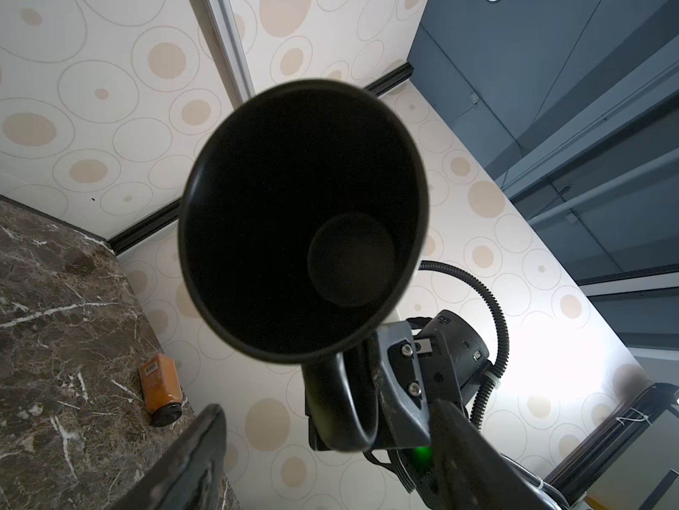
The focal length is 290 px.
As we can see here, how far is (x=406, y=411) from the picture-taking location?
0.489 feet

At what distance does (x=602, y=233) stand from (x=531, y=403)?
281.5 centimetres

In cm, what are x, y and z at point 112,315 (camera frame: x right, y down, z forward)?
(-41.6, 10.4, 50.2)

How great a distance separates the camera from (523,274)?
2.548 ft

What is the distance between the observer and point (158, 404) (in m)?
0.450

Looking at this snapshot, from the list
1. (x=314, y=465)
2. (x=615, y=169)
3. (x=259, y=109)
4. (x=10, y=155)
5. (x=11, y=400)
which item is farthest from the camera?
(x=615, y=169)

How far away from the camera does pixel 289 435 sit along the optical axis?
650 millimetres

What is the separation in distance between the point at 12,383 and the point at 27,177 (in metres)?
0.342

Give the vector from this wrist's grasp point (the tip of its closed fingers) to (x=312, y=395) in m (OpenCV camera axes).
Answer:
(-0.008, 0.008, 0.034)

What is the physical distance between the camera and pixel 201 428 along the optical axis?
77 mm

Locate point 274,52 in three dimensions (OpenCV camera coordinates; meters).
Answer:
(-0.128, -0.372, 0.554)

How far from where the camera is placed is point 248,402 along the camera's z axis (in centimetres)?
65.8

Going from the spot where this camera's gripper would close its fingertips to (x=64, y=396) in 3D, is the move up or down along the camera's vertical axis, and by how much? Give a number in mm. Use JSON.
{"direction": "down", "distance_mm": 112}

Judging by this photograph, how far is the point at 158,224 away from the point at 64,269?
0.268 meters

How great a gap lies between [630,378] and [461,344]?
2.658ft

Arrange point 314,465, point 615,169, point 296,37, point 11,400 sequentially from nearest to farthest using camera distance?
point 11,400
point 296,37
point 314,465
point 615,169

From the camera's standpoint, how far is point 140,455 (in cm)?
39.0

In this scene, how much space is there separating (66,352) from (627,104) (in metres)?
2.657

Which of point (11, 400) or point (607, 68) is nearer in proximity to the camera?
point (11, 400)

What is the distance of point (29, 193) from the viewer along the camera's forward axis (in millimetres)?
471

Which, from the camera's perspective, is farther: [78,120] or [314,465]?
[314,465]

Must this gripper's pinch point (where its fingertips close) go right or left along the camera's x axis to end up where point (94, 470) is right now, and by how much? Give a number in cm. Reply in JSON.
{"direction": "left", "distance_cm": 28.1}

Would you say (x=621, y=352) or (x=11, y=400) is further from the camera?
(x=621, y=352)

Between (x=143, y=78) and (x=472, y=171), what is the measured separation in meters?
0.798

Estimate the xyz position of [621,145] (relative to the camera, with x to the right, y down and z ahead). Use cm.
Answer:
(211.3, -76.6, 223.6)

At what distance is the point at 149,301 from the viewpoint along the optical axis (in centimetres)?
69.0

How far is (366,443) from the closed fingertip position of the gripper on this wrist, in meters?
0.051
